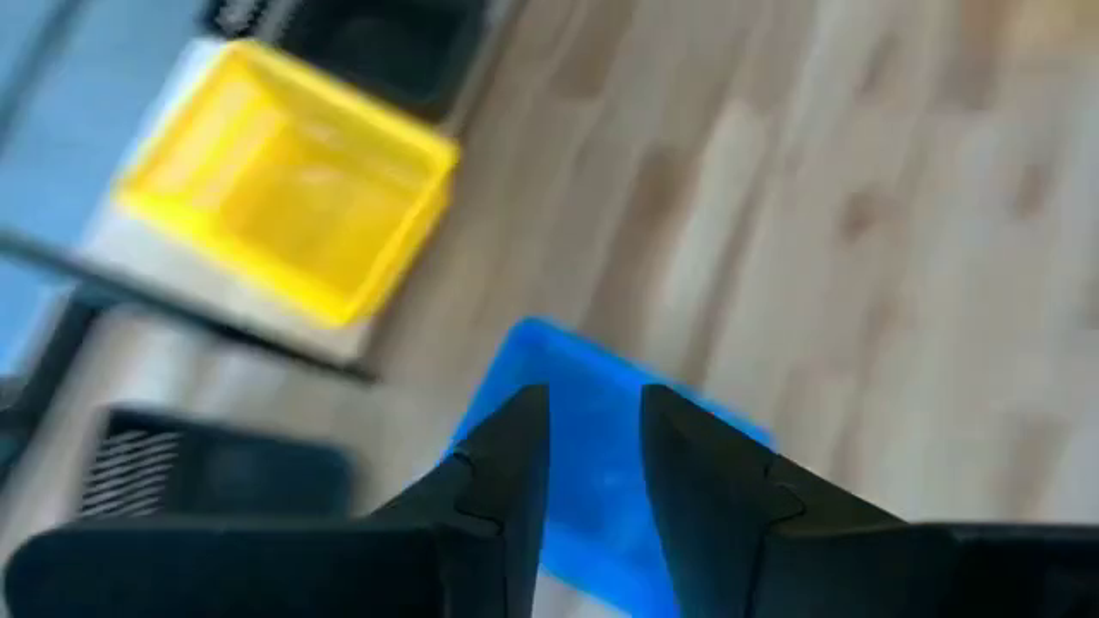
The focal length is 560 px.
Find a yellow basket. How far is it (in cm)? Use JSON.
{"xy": [287, 172], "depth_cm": 39.9}
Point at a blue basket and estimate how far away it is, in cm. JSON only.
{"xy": [601, 543], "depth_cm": 34.4}
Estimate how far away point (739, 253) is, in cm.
38.4
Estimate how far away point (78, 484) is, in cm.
37.5
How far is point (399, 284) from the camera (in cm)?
38.9
